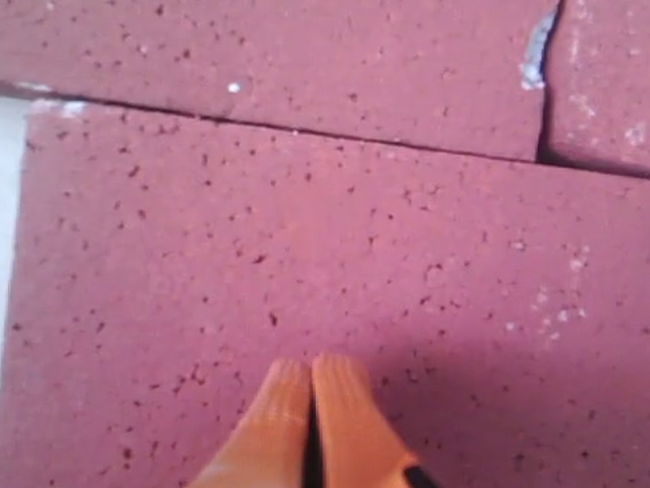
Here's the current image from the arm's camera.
Q: quick check: the brick located at (541, 314) left or right of the tool tip
Tell me briefly.
A: Right, judging by the image.
Q: What's the approach-axis offset to the brick located at (541, 314) from the fingertips? Answer in a sentence.
A: It's 35 millimetres.
